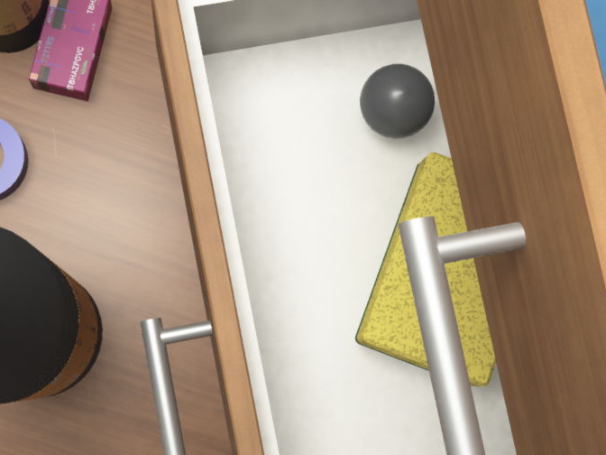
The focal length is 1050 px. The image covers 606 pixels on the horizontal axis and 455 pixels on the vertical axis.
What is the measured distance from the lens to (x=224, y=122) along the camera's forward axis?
2.013ft

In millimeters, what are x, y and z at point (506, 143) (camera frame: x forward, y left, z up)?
(311, -60, 25)

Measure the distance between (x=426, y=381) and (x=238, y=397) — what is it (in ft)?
0.508

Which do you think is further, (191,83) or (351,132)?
(351,132)

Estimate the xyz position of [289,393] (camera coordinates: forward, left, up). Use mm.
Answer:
(596, 8, -94)

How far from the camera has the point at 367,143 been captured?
24.44 inches

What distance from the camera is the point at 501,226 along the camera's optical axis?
311mm

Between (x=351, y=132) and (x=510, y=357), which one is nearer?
(x=510, y=357)

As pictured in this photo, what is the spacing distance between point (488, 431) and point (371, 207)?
14.5 cm

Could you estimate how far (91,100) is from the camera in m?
0.746

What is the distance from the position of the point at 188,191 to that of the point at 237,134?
121mm

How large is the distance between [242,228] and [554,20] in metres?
0.358

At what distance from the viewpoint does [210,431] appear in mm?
723

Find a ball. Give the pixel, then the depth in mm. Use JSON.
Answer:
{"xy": [397, 101], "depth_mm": 583}

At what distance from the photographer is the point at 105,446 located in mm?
714

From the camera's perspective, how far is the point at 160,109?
75.0 cm

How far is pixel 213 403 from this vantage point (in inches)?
28.57

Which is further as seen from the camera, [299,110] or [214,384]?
[214,384]
